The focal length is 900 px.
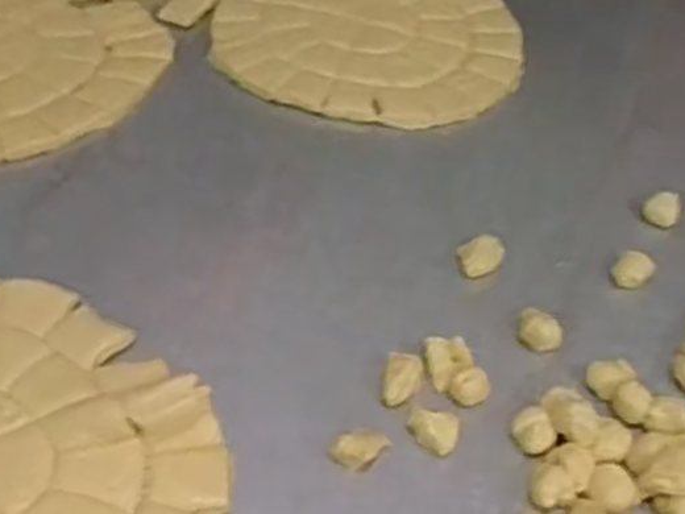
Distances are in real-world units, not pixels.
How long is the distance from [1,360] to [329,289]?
0.772ft

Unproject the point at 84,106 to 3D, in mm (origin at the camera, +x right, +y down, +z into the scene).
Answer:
(-234, -137, 823)

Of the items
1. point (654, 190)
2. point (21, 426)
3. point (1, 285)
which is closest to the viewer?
point (21, 426)

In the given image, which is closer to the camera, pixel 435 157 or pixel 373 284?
pixel 373 284

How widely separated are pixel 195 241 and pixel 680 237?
398 mm

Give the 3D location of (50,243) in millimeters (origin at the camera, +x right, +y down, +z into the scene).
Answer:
(-226, -11, 704)

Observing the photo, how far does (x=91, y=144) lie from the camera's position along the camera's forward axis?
0.791 m

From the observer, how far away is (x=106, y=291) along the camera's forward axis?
0.670 meters

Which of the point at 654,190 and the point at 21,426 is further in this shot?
the point at 654,190

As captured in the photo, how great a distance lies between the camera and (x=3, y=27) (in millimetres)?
910

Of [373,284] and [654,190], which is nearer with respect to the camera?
[373,284]

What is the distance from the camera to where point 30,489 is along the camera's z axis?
1.777ft

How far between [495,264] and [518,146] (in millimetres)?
150

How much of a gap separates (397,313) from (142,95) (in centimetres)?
33.8

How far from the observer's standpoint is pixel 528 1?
983mm

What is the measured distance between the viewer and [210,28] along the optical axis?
917mm

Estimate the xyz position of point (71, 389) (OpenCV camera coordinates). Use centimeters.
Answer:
(-17.6, 8.6, 58.9)

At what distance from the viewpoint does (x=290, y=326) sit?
654 millimetres

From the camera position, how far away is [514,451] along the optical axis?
0.590 m

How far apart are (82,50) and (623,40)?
0.559m

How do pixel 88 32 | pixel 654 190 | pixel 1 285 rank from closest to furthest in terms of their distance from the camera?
pixel 1 285 → pixel 654 190 → pixel 88 32

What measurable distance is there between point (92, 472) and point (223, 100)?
392 mm

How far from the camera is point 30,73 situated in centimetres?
85.4
